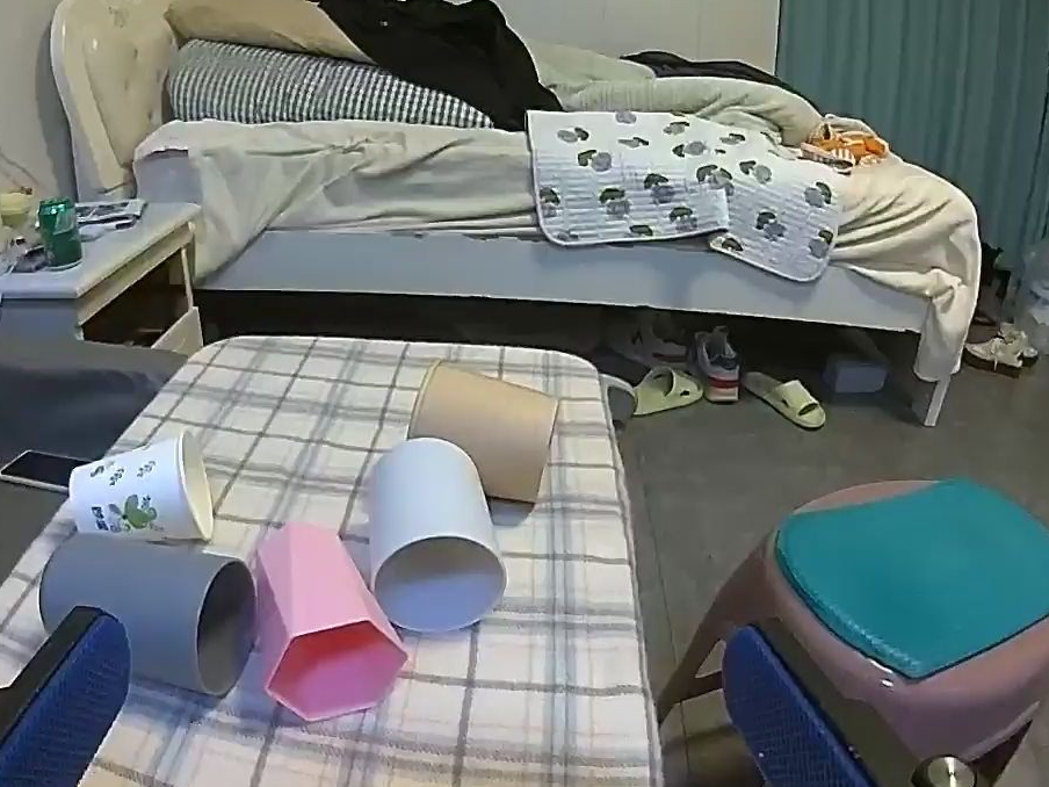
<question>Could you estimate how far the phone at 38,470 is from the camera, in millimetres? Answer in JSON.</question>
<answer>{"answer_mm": 821}</answer>
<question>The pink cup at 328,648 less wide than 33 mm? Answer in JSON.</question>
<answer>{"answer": false}</answer>
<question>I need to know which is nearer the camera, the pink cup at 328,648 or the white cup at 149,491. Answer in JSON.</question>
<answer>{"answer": "pink cup"}</answer>
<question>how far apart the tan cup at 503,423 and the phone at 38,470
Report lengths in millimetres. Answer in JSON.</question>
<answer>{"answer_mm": 668}</answer>
